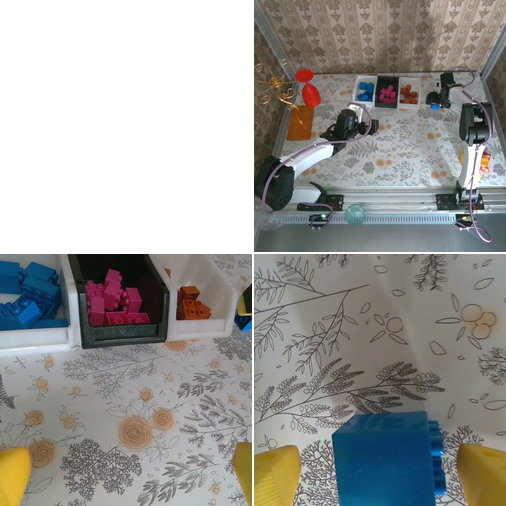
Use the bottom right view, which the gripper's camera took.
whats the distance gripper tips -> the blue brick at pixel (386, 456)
12 mm.
